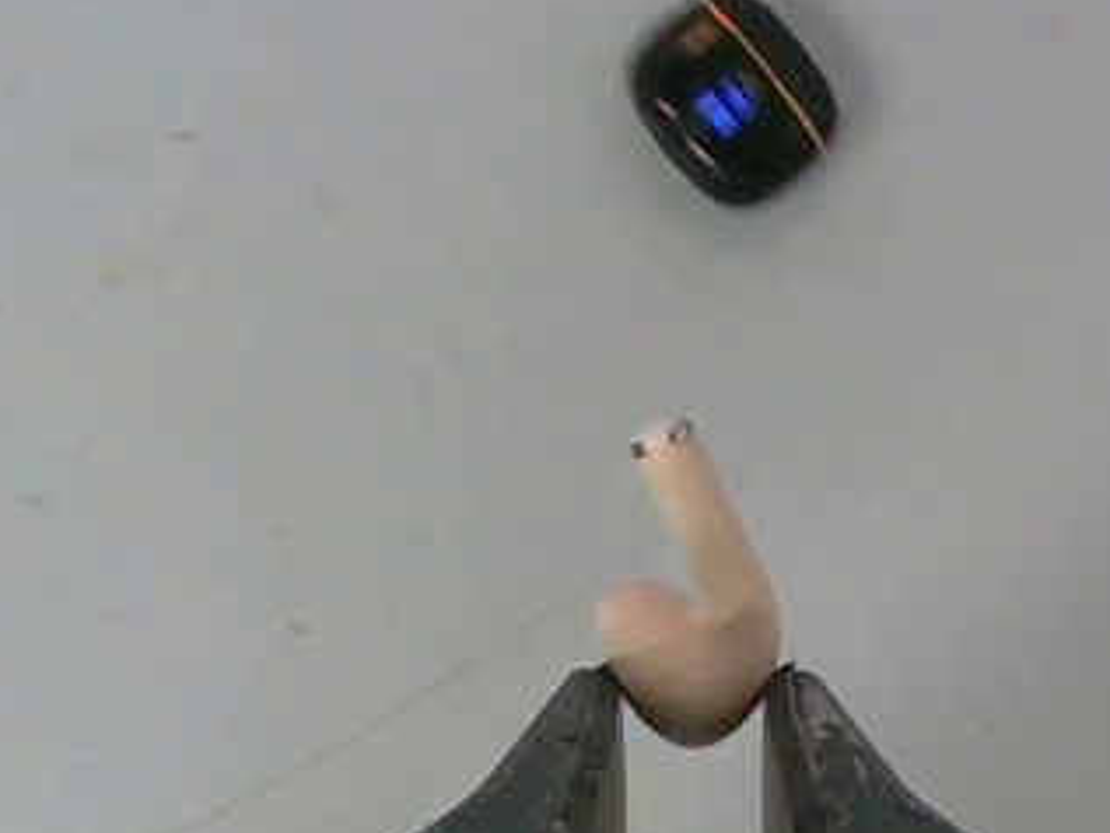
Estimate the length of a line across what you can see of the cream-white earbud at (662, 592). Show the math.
Actual span ≈ 1.6 cm
Edges: (601, 621), (753, 550)
Span in the image = √((753 - 601)² + (621 - 550)²) = 168 px
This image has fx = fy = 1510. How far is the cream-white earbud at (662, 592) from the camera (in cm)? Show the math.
Depth = focal length × actual span / span in the image = 1510 × 1.6 / 168 = 14.4 cm
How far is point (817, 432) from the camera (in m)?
0.410
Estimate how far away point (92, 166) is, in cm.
37.0
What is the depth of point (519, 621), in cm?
39.3
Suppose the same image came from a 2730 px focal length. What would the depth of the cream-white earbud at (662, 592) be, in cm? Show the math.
Depth = focal length × actual span / span in the image = 2730 × 1.6 / 168 = 26.0 cm
